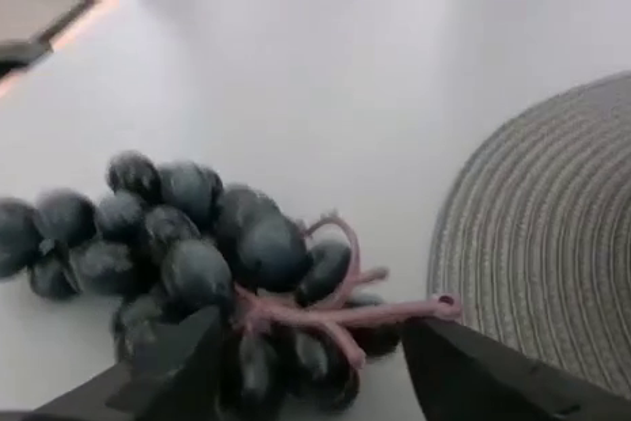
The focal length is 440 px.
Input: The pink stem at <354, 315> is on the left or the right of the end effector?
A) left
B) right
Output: B
